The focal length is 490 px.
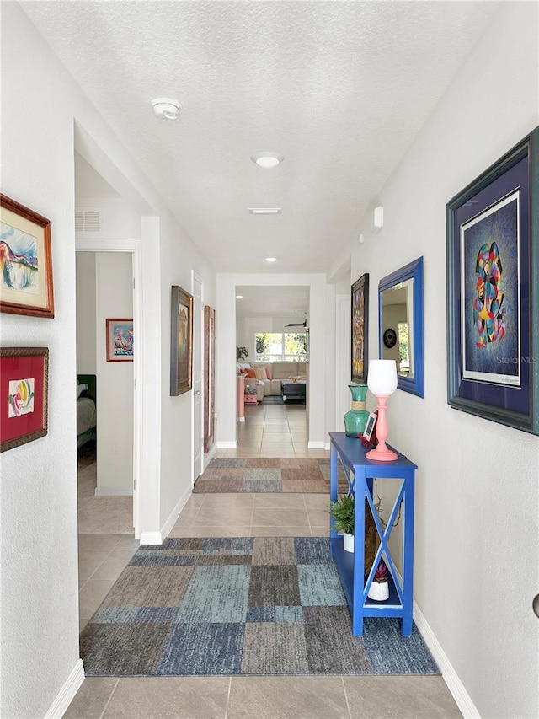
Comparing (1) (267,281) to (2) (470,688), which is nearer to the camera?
(2) (470,688)

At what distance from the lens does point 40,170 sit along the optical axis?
65.7 inches

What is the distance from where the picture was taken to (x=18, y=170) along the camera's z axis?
1535 mm

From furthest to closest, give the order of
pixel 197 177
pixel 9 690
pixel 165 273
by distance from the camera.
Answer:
pixel 165 273, pixel 197 177, pixel 9 690

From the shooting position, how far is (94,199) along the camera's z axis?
356cm

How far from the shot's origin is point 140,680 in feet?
6.61

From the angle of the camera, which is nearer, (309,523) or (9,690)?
(9,690)

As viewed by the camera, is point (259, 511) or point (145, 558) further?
point (259, 511)

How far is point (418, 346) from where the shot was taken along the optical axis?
7.88ft

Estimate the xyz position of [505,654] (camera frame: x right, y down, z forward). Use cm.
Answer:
(73, 91, 149)

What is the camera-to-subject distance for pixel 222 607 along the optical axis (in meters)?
2.61

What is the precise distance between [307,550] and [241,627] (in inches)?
40.6

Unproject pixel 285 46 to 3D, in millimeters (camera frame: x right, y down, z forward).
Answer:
(59, -1118, 1735)

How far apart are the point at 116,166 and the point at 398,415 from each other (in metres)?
2.03

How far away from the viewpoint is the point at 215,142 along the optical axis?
8.33ft

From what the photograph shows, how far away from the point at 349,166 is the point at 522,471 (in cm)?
206

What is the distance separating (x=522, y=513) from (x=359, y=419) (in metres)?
1.67

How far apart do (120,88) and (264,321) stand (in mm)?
12938

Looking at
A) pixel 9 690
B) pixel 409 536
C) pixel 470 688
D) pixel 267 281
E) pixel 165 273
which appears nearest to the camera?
pixel 9 690

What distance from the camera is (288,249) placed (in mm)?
5102

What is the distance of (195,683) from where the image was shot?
6.56 feet

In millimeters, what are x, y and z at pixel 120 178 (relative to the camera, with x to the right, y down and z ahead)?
(-798, -972, 2604)

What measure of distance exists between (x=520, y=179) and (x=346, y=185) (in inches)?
75.2
